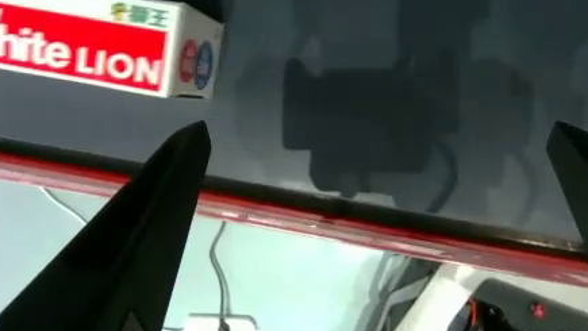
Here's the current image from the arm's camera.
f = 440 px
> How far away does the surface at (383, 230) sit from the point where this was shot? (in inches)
8.4 inches
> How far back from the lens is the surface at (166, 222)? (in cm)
10.7 centimetres
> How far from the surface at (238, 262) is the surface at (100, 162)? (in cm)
90.9 centimetres
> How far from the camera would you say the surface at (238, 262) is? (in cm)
111.2 centimetres
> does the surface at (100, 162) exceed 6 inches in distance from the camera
yes
